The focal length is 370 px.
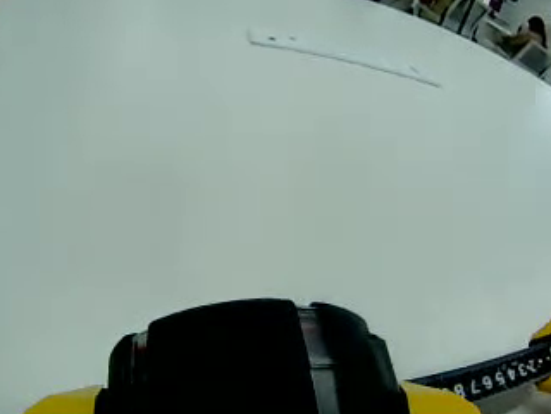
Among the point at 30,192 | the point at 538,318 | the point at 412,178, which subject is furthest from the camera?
the point at 412,178

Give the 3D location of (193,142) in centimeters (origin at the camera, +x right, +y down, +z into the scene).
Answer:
(-5.8, -4.6, 25.3)

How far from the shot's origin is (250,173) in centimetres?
24.4

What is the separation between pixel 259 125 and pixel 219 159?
0.060 m

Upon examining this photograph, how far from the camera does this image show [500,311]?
212 millimetres

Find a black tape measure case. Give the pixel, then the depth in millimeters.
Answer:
(255,397), 66 millimeters

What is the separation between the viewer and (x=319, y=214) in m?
0.233

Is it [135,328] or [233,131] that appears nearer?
[135,328]

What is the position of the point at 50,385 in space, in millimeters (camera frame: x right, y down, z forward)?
(-95, 75, 119)

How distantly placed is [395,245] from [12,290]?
226mm

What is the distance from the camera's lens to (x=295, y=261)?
20.2 centimetres

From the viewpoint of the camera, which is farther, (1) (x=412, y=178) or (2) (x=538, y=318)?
(1) (x=412, y=178)

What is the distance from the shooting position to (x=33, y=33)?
13.14 inches

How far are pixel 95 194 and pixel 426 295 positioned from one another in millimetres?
209

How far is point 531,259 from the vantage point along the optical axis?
26.4cm

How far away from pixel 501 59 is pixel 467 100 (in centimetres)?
81.4

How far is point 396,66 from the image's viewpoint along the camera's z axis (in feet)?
1.667

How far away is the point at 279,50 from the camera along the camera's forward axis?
42.1 cm
